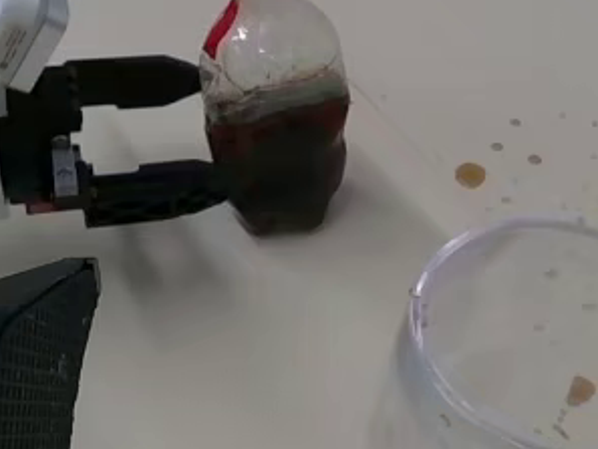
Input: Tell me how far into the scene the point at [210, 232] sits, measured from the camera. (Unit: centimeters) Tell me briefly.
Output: I'd estimate 38.0 centimetres.
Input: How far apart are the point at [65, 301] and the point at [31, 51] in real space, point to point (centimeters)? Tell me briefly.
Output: roughly 22.4 centimetres
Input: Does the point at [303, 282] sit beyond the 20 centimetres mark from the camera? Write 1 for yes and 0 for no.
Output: 1
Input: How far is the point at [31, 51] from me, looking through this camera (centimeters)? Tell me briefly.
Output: The camera is 28.8 centimetres from the point at [31, 51].
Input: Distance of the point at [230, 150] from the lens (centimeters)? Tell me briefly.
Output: 35.4 centimetres.
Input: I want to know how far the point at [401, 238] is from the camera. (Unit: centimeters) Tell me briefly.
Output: Roughly 37.0 centimetres.
